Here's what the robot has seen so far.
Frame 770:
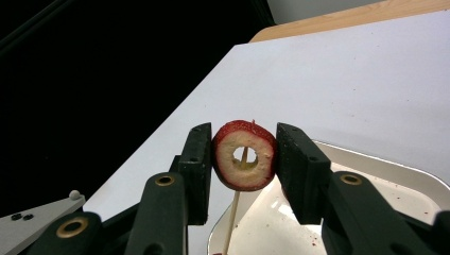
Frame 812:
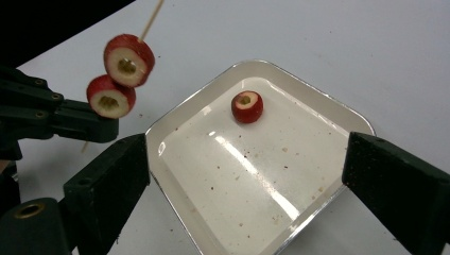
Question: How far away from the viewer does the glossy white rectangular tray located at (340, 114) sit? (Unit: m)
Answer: 0.184 m.

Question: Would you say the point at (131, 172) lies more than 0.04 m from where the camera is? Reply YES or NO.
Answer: YES.

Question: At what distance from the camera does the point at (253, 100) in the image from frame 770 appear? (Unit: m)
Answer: 0.375 m.

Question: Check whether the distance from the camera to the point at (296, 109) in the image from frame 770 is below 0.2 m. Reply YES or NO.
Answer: NO.

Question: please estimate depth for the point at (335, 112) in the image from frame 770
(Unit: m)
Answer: 0.261 m.

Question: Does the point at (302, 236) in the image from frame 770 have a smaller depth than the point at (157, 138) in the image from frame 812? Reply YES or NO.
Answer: YES.

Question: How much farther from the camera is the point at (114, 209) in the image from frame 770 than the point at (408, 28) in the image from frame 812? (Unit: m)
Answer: 0.159 m.

